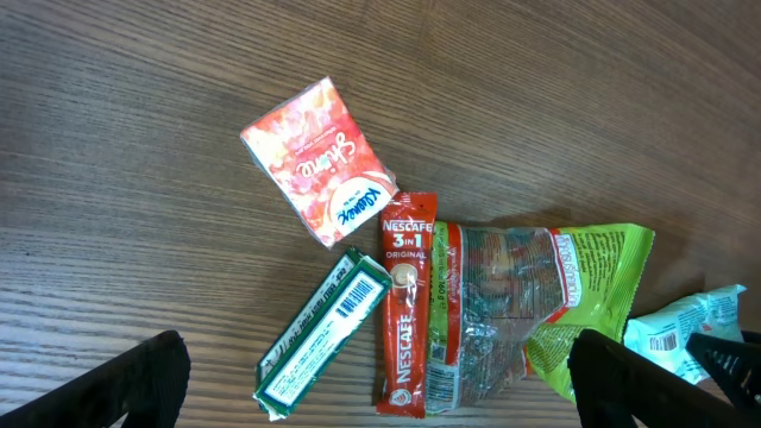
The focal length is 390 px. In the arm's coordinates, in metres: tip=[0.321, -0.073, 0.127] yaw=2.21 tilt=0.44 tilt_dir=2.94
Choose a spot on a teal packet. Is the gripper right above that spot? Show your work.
Teal packet: pixel (354, 285)
Going straight down, the gripper lands at: (301, 233)
Offset right in the image ≈ 0.024 m
Offset up in the image ≈ -0.025 m
Image right, in the arm's axes = (cos(yaw), sin(yaw)) = (cos(2.21), sin(2.21)) = (-0.597, 0.803)
Image up, in the arm's axes = (-sin(yaw), cos(yaw)) = (-0.803, -0.597)
Move = offset right × image right + offset up × image up = 0.024 × (-0.597, 0.803) + (-0.025) × (-0.803, -0.597) = (0.006, 0.034) m
Goal = tip + move = (0.321, -0.073) + (0.006, 0.034) = (0.327, -0.039) m
Length of the move = √(0.006² + 0.034²) = 0.035 m
Lined up (within 0.02 m)? 0.035 ≥ 0.02, so no
